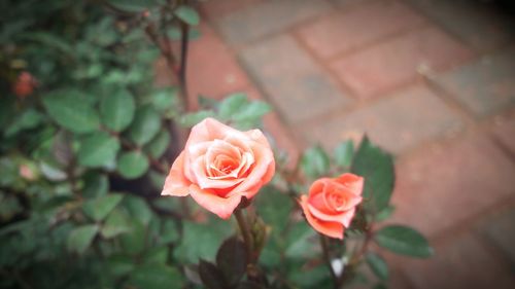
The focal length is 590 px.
i need the depth for the rose bloom at (220, 167)
Measure in meters. -> 0.300m
i need the depth for the rose stem at (245, 233)
Measure in meters. -> 0.346m
i need the depth for the green leaf at (375, 174)
Measure in meters. -> 0.396m
i need the depth for the rose petal at (211, 132)
Measure in meters. -> 0.317m
